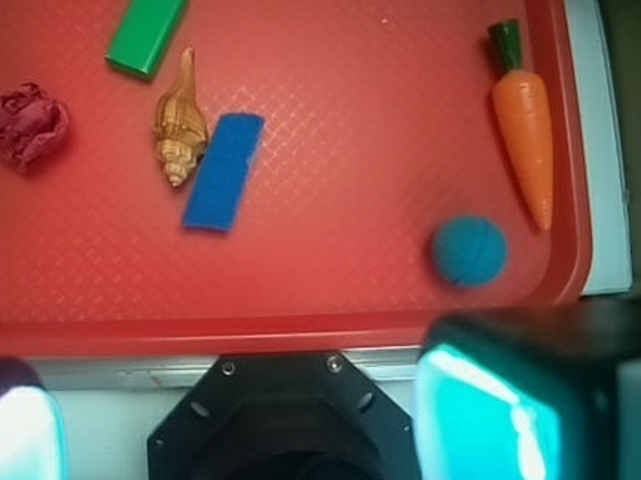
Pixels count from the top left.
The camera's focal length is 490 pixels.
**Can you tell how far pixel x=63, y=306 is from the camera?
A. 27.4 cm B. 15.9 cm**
A.

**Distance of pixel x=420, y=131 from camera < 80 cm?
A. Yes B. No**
A.

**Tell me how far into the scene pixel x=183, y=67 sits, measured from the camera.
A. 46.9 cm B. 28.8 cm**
B.

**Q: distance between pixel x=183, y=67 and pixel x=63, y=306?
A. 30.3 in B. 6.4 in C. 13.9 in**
B.

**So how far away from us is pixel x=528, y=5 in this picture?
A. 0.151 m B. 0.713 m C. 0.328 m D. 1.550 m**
C.

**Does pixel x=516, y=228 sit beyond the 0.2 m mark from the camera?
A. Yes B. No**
A.

